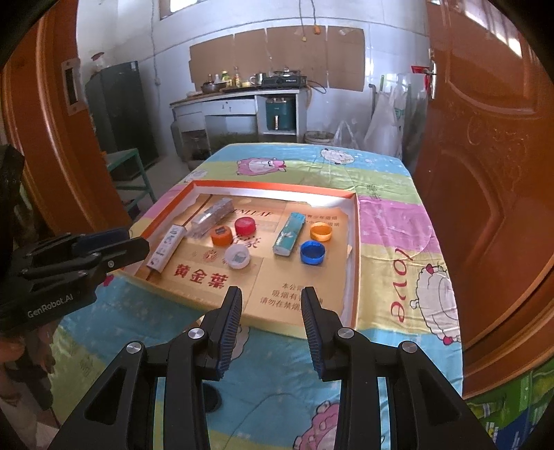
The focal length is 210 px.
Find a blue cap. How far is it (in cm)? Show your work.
Position in the image: (312, 252)
Opposite edges: (300, 252), (325, 252)
Apparent size = 325 − 300 = 25 px
True size ≈ 3.2 cm
Distance = focal length × true size / apparent size = 210 × 3.2 / 25 = 26.9 cm
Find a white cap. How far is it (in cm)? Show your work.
Position in the image: (237, 257)
Opposite edges: (237, 244), (237, 269)
Apparent size = 269 − 244 = 25 px
True size ≈ 3.2 cm
Distance = focal length × true size / apparent size = 210 × 3.2 / 25 = 26.9 cm
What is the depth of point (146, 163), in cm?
231.8
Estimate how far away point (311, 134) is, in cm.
177.8
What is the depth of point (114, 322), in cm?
20.4
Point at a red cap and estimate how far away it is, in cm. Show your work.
Position in the image: (245, 225)
Opposite edges: (234, 226), (255, 226)
Apparent size = 255 − 234 = 21 px
True size ≈ 3.0 cm
Distance = focal length × true size / apparent size = 210 × 3.0 / 21 = 30.0 cm
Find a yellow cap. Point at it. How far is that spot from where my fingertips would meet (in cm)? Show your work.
Where the fingertips would meet: at (274, 296), depth ≈ 12.9 cm
Yellow cap: at (321, 231), depth ≈ 28.8 cm
Ahead = object depth − fingertip depth = 28.8 − 12.9 = 15.9 cm
Right of the fingertips ≈ 6.5 cm
Down from the fingertips ≈ -4.4 cm
Total distance = √(ahead² + right² + down²) = √(15.9² + 6.5² + (-4.4)²) = 17.7 cm
